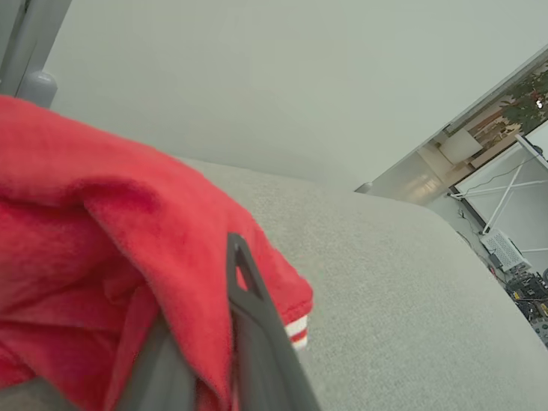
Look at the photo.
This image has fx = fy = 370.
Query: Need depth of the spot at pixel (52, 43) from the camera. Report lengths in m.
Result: Estimated at 0.40 m.
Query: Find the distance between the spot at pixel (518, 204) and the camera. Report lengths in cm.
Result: About 346 cm.
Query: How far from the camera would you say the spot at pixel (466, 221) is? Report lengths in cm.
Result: Roughly 355 cm.
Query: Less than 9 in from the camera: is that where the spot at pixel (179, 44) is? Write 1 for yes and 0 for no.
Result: 0
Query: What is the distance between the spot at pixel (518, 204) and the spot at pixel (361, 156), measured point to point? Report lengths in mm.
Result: About 3048 mm, straight-line.
